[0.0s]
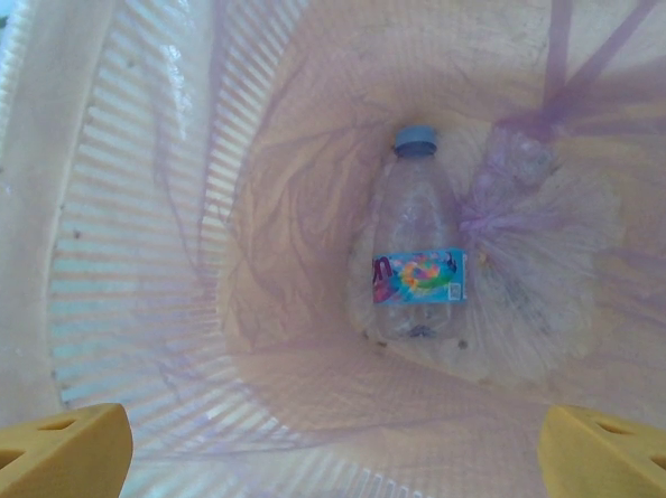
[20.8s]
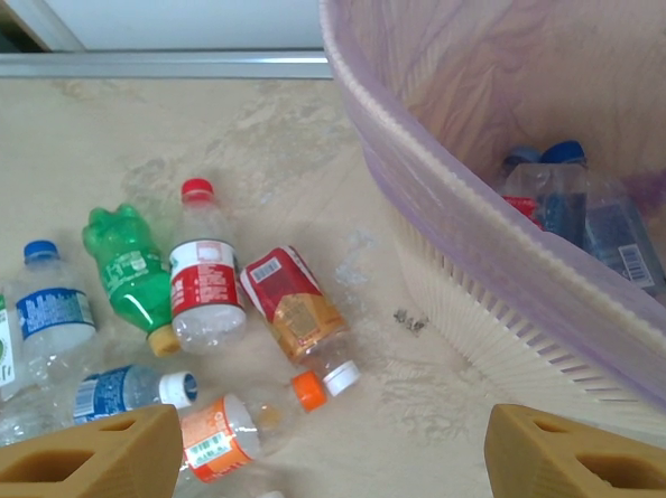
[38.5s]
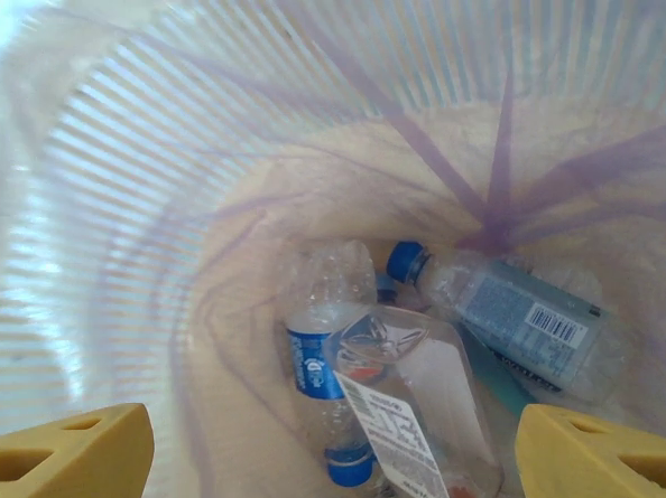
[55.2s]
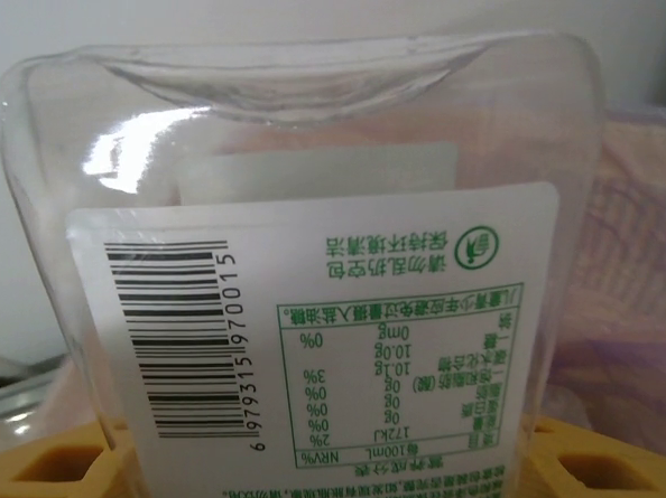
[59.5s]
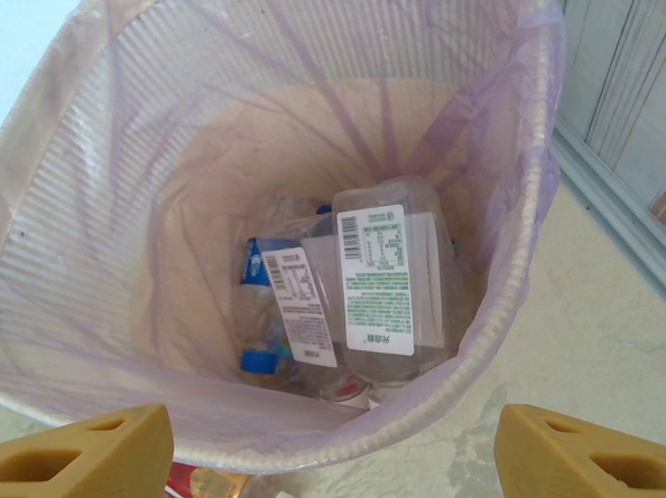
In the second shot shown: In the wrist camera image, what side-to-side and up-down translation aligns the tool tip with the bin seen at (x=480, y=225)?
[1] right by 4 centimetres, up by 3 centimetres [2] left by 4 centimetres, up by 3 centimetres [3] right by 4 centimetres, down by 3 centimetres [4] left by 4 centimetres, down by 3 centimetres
[1] right by 4 centimetres, up by 3 centimetres
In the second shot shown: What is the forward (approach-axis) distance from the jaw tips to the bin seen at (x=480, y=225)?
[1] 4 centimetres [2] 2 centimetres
[1] 4 centimetres
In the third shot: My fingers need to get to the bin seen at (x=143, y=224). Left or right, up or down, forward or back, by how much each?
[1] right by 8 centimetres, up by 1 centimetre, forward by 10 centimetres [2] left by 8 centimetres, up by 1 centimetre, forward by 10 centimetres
[2] left by 8 centimetres, up by 1 centimetre, forward by 10 centimetres
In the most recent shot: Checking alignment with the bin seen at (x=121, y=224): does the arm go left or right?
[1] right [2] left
[2] left
